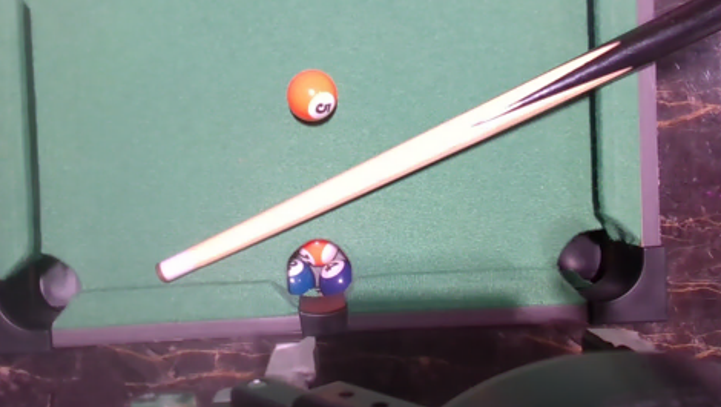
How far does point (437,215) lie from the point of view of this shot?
37 cm
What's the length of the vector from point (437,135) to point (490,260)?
8 cm
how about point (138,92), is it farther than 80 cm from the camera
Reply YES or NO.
NO
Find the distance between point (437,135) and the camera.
35 cm
